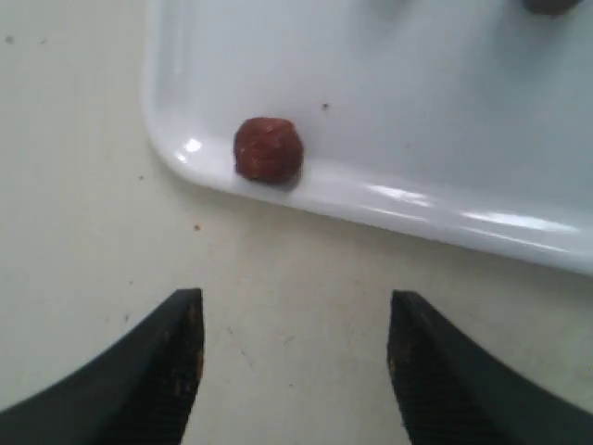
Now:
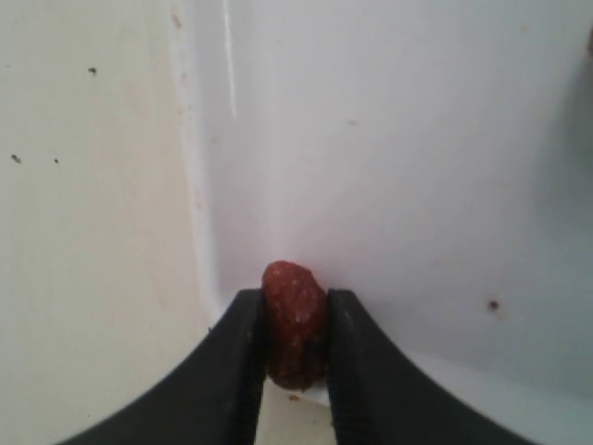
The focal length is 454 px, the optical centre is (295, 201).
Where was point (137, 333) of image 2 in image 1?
[92, 183]
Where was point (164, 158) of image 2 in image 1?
[131, 41]
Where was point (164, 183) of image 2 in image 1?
[129, 59]
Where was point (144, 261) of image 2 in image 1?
[105, 122]
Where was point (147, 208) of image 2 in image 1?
[114, 78]
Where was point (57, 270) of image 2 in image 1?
[33, 133]
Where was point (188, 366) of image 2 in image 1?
on the gripper
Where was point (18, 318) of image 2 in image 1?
out of view
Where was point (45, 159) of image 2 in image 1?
[40, 41]
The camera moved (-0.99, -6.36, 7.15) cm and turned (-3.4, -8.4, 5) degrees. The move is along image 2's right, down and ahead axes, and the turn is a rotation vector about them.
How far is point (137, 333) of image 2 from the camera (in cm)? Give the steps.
Same point in image 1: (92, 183)
Lens distortion: small
Without the rotation = (92, 183) rotated by (3.4, 8.4, -5) degrees = (165, 172)
Disparity in y = 172 − 333 = -161 px
Pixels from centre = 172 − 201 = -29 px
Depth = (focal length × move down − pixels from centre × move ahead) ÷ disparity = (454 × (-6.36) − (-29) × 7.15) ÷ (-161) = (-2887.44 − (-207.35)) ÷ (-161) = -2680.09 ÷ (-161) = 16.6 cm
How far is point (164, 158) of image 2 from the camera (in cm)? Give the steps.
Same point in image 1: (131, 41)
Lens distortion: small
Without the rotation = (131, 41) rotated by (3.4, 8.4, -5) degrees = (186, 30)
Disparity in y = 30 − 158 = -128 px
Pixels from centre = 30 − 201 = -171 px
Depth = (focal length × move down − pixels from centre × move ahead) ÷ disparity = (454 × (-6.36) − (-171) × 7.15) ÷ (-128) = (-2887.44 − (-1222.65)) ÷ (-128) = -1664.79 ÷ (-128) = 13.0 cm
